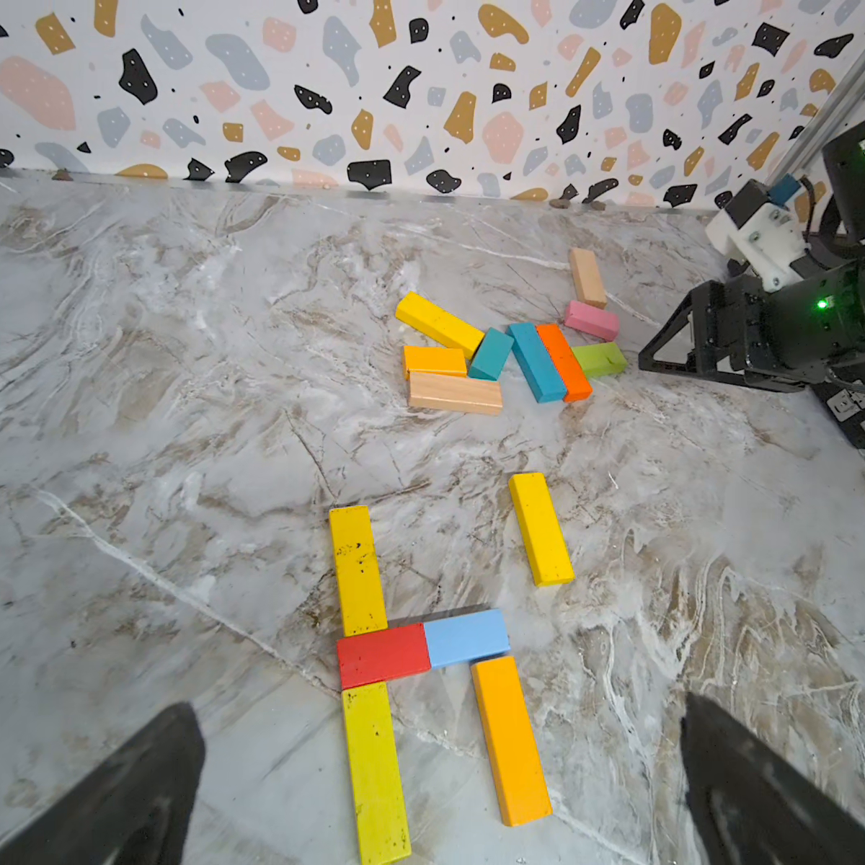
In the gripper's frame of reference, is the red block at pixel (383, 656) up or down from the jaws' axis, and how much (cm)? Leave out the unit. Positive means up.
-17.4
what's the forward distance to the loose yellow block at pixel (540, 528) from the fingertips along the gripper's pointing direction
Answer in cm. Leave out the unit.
26.9
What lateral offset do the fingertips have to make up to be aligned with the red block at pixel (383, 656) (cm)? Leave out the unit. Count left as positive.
3.7
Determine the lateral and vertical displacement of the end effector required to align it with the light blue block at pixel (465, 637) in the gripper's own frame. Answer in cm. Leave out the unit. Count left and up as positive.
(-1.9, -17.8)
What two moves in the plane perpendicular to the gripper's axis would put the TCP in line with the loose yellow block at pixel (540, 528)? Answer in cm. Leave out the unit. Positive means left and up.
(-8.5, -14.8)
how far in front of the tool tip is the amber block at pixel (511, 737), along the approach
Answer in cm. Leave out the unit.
14.2
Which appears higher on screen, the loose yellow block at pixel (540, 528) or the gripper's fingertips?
the loose yellow block at pixel (540, 528)
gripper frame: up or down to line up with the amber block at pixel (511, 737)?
down
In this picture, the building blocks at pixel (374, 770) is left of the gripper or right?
left
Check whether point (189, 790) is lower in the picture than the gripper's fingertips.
yes
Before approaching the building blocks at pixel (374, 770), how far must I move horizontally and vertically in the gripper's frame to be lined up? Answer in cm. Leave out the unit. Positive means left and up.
(3.9, -20.6)
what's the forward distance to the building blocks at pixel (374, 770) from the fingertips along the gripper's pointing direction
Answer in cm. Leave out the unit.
11.8
